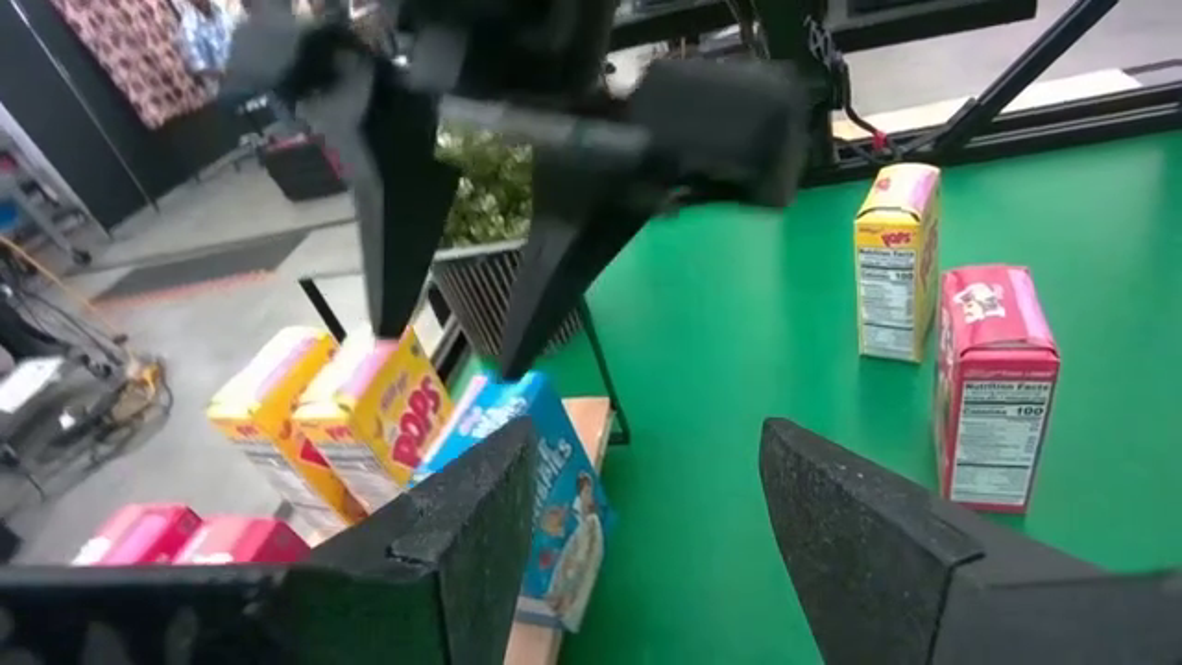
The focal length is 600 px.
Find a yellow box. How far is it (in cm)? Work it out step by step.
Location: (375, 403)
Edge pixels: (328, 459), (428, 360)
Size in pixels = √((428 − 328)² + (459 − 360)²) = 141 px
True size ≈ 7.9 cm
Depth = focal length × true size ÷ size in pixels = 600 × 7.9 ÷ 141 = 33.6 cm
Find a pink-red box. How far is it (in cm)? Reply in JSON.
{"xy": [144, 534], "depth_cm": 26.9}
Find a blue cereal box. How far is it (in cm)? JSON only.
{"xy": [573, 514], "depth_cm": 30.4}
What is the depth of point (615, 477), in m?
0.435
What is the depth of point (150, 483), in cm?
203.5
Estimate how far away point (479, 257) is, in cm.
50.0
